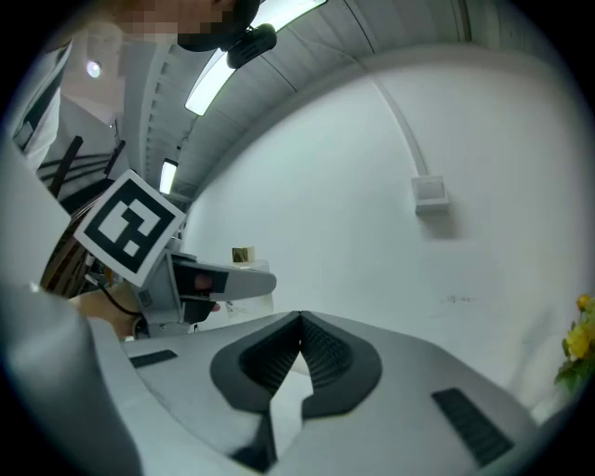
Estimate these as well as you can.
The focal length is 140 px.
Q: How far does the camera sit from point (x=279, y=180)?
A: 27.9 inches
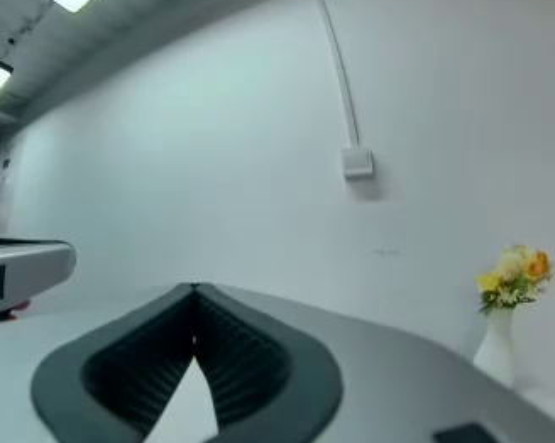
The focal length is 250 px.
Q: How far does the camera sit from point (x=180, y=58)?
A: 43.1 inches
